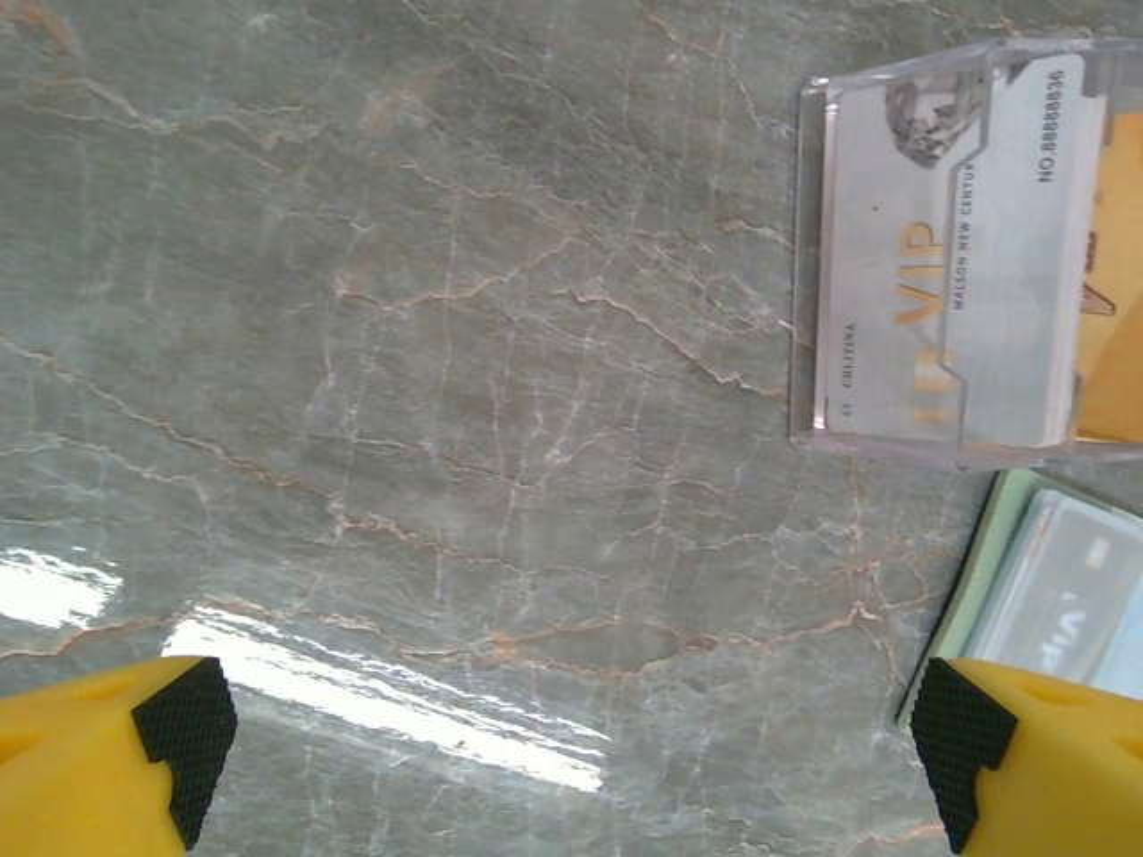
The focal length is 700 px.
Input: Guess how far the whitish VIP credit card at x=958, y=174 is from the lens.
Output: Relative to the camera, the whitish VIP credit card at x=958, y=174 sits at a depth of 7.0 inches.
